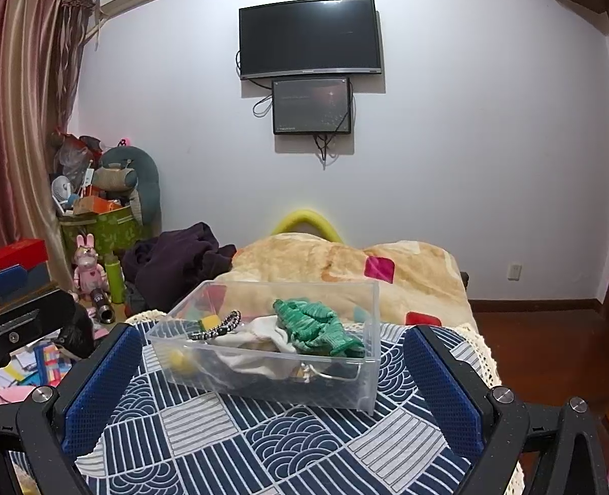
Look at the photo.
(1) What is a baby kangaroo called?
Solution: A joey
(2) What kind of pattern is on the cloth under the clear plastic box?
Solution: Patchwork of stripes and wave-like arcs
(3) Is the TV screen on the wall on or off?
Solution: Off
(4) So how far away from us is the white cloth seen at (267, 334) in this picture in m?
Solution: 0.301
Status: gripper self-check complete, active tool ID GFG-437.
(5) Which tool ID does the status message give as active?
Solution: The active tool ID is GFG-437.
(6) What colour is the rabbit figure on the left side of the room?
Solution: Pink
